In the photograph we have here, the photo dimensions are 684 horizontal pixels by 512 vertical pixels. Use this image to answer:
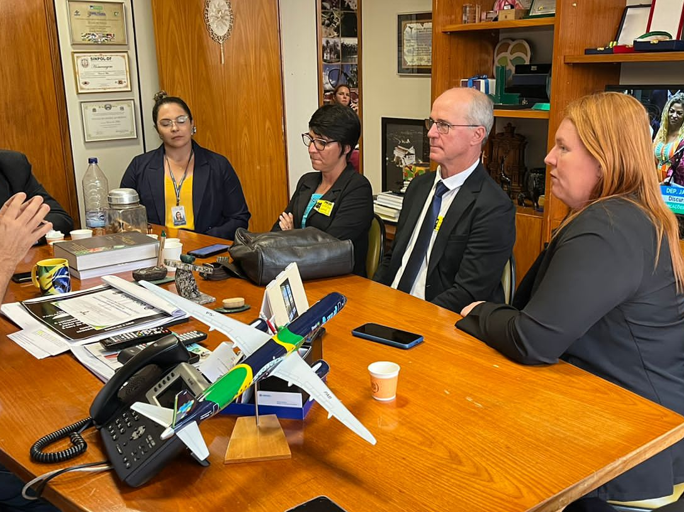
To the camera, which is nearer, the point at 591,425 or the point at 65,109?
the point at 591,425

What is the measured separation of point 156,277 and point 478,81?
2184 mm

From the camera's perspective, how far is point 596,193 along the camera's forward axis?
1850 mm

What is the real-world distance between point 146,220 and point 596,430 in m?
2.47

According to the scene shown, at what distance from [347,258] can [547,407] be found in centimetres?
107

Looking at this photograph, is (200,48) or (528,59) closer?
(528,59)

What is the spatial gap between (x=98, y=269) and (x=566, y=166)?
4.99 ft

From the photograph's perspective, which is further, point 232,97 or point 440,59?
point 232,97

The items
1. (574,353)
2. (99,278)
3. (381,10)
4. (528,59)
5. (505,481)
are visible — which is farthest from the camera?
(381,10)

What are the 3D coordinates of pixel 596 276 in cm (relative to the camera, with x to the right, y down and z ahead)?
(56, 5, 160)

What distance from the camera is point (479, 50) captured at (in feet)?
13.1

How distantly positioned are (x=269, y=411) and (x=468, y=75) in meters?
3.01

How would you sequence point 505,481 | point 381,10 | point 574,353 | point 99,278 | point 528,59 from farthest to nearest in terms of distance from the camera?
point 381,10, point 528,59, point 99,278, point 574,353, point 505,481

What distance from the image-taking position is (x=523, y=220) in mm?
3565

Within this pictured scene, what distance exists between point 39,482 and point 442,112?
1.93m

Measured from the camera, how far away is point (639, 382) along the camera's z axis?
1.68m

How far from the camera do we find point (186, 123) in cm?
366

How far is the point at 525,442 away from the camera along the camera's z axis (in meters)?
1.28

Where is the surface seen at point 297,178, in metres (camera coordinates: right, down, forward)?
(-0.33, -0.57, 5.40)

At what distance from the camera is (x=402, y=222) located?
2791 mm

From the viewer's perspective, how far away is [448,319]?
1.94m

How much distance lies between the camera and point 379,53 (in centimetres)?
463

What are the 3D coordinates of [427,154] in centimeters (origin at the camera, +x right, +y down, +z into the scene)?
(51, -60, 440)
